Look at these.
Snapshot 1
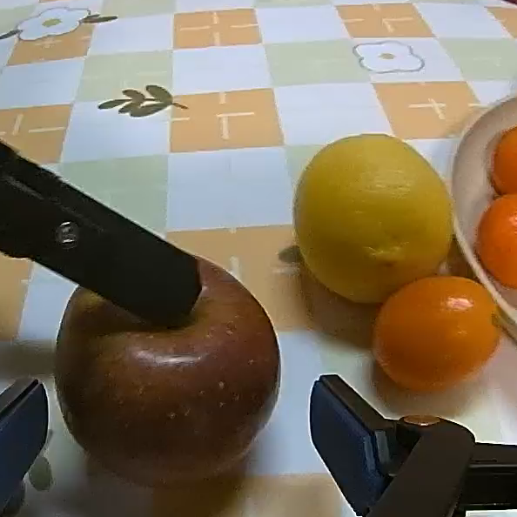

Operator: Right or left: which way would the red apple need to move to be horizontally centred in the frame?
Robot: Right
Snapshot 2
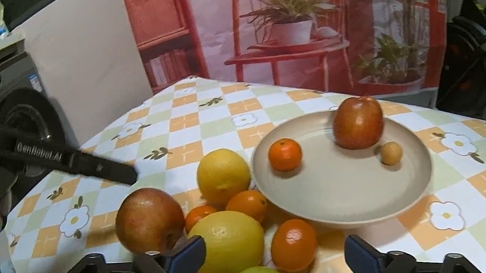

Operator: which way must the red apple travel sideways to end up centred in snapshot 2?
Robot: Left
